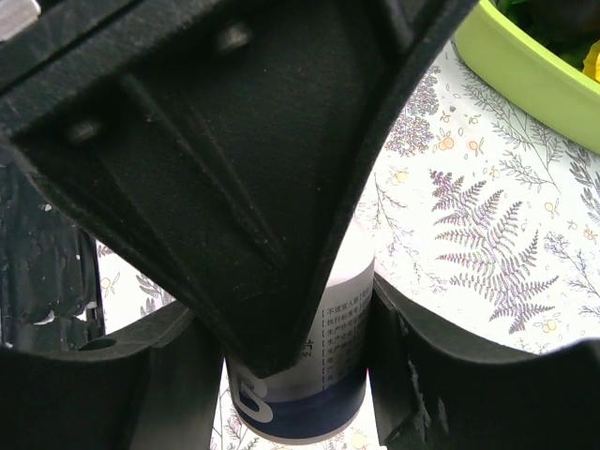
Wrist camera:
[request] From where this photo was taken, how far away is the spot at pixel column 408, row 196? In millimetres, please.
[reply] Roughly 329 millimetres.
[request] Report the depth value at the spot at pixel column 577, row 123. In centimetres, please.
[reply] Roughly 31.8 centimetres.
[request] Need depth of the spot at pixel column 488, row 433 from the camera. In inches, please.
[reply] Roughly 2.1 inches.
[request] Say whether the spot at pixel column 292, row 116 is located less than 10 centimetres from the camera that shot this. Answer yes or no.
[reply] Yes.
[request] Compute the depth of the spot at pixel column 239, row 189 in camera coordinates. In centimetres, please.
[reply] Roughly 6.8 centimetres.
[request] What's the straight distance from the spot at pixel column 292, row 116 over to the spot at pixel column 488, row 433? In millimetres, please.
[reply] Roughly 58 millimetres.
